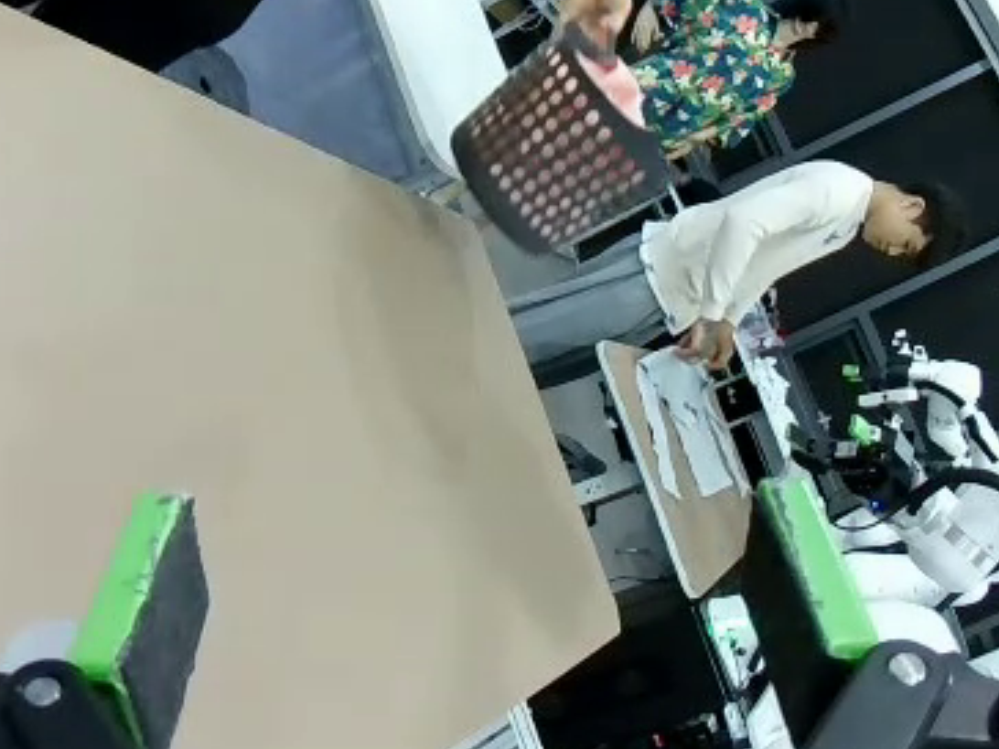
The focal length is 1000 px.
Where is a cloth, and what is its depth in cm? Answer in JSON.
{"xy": [717, 75], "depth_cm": 318.2}
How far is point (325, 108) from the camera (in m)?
2.994
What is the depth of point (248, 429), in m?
0.710
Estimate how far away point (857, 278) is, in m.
4.691
